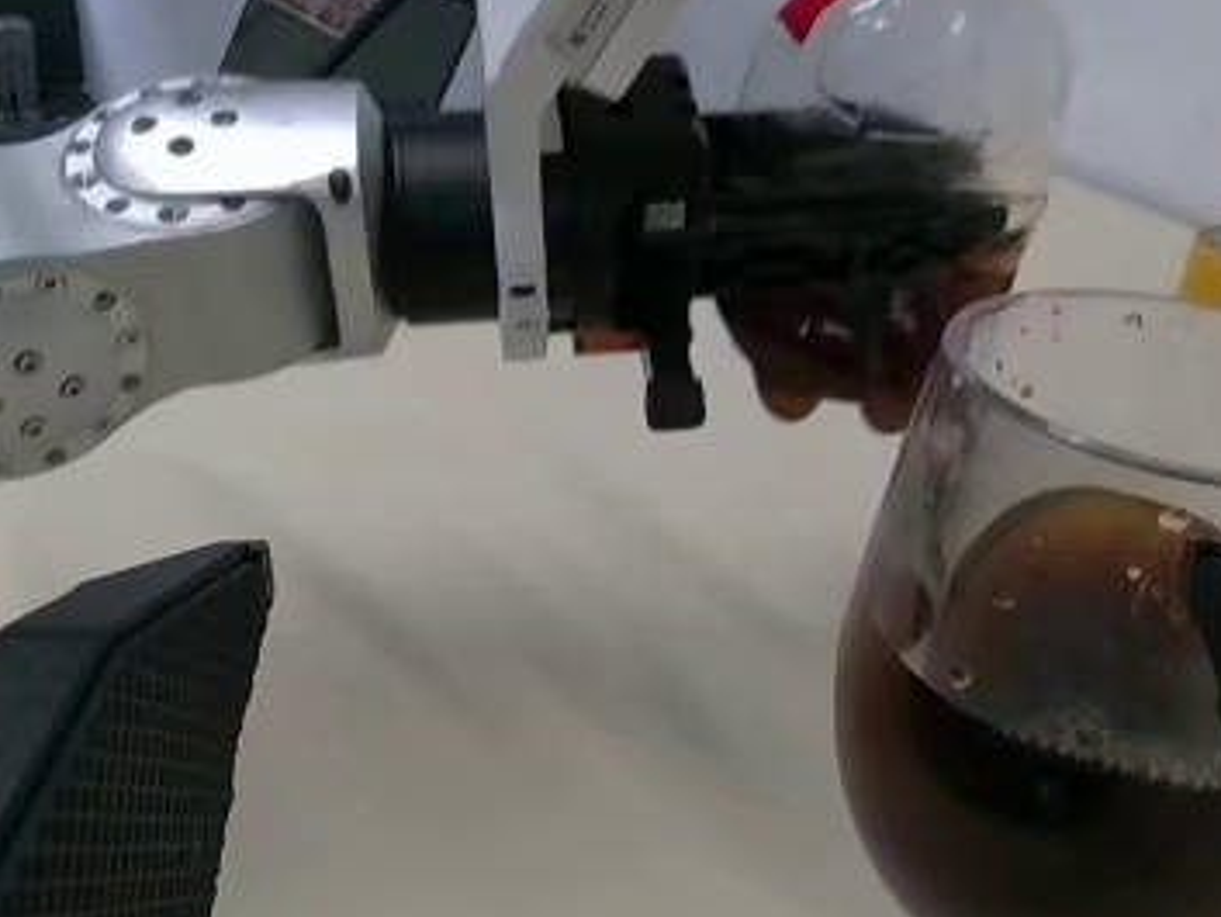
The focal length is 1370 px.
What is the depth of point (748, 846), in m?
0.336
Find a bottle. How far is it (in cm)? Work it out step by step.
Pixel: (925, 36)
Edges: (751, 69), (1057, 130)
Size in the image = √((1057 − 751)² + (130 − 69)²) = 312 px
Physical size ≈ 6.6 cm
Depth = focal length × physical size ÷ size in the image = 1370 × 6.6 ÷ 312 = 29.0 cm
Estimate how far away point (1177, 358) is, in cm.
19.7
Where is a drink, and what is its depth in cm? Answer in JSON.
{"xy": [1070, 849], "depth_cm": 17.0}
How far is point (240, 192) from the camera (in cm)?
27.3
